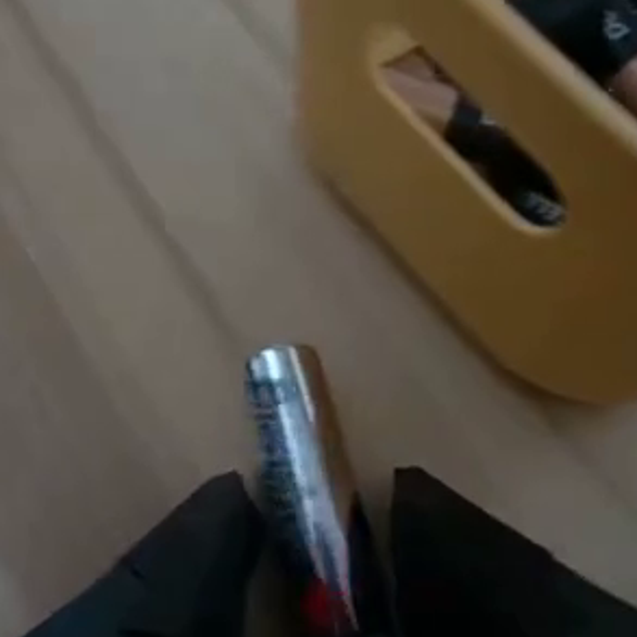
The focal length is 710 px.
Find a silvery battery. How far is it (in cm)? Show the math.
Location: (307, 477)
Edge pixels: (268, 532), (361, 509)
Span in pixels = sqrt((361 - 268)^2 + (532 - 509)^2) = 96 px
Actual span ≈ 1.3 cm
Distance = focal length * actual span / span in pixels = 710 * 1.3 / 96 = 9.6 cm
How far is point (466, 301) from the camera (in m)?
0.11
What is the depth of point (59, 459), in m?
0.10
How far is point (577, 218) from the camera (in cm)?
8.3
